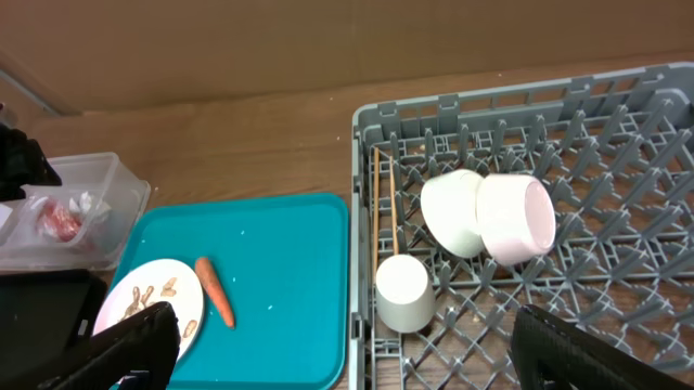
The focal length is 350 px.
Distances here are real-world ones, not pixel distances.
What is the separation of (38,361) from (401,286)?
61.1 cm

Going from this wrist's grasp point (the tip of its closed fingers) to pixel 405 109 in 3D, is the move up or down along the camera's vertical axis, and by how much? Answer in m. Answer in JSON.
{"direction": "up", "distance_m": 0.169}

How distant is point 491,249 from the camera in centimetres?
41.2

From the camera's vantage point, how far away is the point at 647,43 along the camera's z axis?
611 millimetres

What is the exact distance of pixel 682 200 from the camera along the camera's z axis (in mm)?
463

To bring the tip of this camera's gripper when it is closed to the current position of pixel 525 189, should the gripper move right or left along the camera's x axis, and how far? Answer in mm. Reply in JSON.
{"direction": "right", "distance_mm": 208}

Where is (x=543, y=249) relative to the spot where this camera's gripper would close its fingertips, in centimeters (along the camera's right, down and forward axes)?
(23.0, 3.0, 30.7)

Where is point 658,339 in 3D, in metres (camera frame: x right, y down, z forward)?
(0.351, 0.163, 0.389)

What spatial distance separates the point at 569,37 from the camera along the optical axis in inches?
24.05

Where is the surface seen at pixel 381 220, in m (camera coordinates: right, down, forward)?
(0.059, 0.043, 0.562)

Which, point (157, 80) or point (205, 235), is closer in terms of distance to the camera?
point (205, 235)

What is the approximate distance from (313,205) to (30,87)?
812 millimetres

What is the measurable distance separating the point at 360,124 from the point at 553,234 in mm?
318

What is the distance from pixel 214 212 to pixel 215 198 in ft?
0.115

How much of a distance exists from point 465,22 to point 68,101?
0.957m

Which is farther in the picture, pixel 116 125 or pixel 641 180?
pixel 116 125

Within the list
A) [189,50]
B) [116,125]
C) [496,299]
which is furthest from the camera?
[116,125]

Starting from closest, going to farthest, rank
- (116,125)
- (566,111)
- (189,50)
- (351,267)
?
(351,267) < (566,111) < (189,50) < (116,125)

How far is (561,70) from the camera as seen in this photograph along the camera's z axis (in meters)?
0.651

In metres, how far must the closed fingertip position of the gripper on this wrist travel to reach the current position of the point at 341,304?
0.433

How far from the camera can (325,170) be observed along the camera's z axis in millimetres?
648

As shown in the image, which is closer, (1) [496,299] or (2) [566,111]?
(1) [496,299]

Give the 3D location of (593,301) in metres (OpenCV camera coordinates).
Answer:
(0.306, 0.133, 0.427)

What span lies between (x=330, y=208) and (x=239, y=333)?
23.8 centimetres

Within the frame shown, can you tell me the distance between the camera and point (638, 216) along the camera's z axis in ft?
1.564

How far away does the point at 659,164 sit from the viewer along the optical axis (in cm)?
48.8

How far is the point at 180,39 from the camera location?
0.694 m
